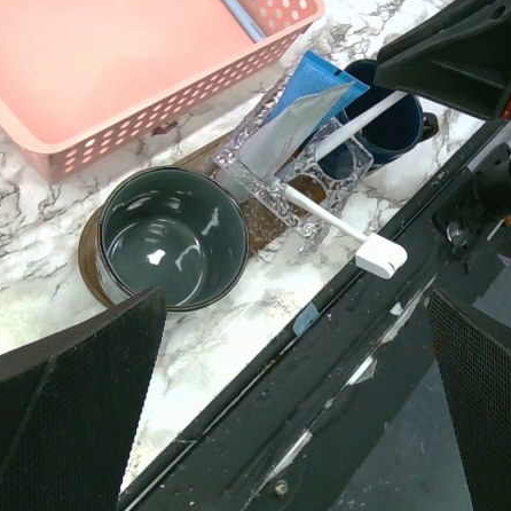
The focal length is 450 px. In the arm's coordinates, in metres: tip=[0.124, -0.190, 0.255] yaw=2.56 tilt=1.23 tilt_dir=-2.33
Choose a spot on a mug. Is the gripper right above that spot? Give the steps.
Mug: pixel (171, 233)
Spot straight below the gripper: (163, 350)
Error right in the picture ≈ -0.011 m
Error up in the picture ≈ 0.085 m
Picture right, in the arm's axes = (cos(yaw), sin(yaw)) = (cos(2.56), sin(2.56)) = (-0.836, 0.549)
Picture up, in the arm's axes = (-sin(yaw), cos(yaw)) = (-0.549, -0.836)
Move = error right × picture right + error up × picture up = -0.011 × (-0.836, 0.549) + 0.085 × (-0.549, -0.836) = (-0.037, -0.077) m
Goal = tip + move = (0.124, -0.190) + (-0.037, -0.077) = (0.087, -0.267) m
Length of the move = √((-0.037)² + (-0.077)²) = 0.085 m
Lined up (within 0.02 m)? 0.085 ≥ 0.02, so no
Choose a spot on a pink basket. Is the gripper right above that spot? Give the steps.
Pink basket: pixel (81, 53)
Spot straight below the gripper: (163, 350)
Error right in the picture ≈ -0.096 m
Error up in the picture ≈ 0.244 m
Picture right, in the arm's axes = (cos(yaw), sin(yaw)) = (cos(2.56), sin(2.56)) = (-0.836, 0.549)
Picture up, in the arm's axes = (-sin(yaw), cos(yaw)) = (-0.549, -0.836)
Move = error right × picture right + error up × picture up = -0.096 × (-0.836, 0.549) + 0.244 × (-0.549, -0.836) = (-0.054, -0.257) m
Goal = tip + move = (0.124, -0.190) + (-0.054, -0.257) = (0.070, -0.447) m
Length of the move = √((-0.054)² + (-0.257)²) = 0.263 m
Lined up (within 0.02 m)? 0.263 ≥ 0.02, so no
